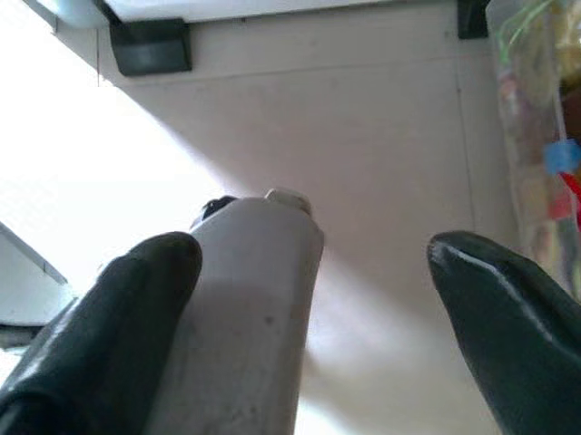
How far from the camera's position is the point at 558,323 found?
2.40 inches

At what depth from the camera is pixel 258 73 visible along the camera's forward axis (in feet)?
1.897

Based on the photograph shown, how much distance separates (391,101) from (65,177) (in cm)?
54.8

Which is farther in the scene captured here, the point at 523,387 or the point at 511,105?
the point at 511,105

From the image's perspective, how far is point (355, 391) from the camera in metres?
0.559

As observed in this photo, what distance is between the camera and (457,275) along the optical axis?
0.086 meters

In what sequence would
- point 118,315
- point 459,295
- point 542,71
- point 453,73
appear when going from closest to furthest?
1. point 118,315
2. point 459,295
3. point 542,71
4. point 453,73

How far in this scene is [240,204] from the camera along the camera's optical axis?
0.179 metres

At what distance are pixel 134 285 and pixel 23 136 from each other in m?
0.714

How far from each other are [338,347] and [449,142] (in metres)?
0.362

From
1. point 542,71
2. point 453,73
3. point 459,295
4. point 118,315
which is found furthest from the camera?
point 453,73

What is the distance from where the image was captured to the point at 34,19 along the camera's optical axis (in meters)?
0.629

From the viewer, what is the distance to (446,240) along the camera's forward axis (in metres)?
0.092

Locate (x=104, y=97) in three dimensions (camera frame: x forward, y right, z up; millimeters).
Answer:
(611, -314, 198)

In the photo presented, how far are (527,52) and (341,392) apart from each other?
53.0cm

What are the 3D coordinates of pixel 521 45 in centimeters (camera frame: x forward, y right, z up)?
(45.2, 28.8, 21.1)

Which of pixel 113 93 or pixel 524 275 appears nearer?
pixel 524 275

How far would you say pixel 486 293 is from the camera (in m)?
0.075

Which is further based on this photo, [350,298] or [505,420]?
[350,298]

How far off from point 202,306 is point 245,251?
0.034 m

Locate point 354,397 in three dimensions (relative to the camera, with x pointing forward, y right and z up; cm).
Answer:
(55.9, 9.8, -28.2)

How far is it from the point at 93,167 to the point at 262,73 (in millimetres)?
320

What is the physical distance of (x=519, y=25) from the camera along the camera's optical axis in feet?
1.481
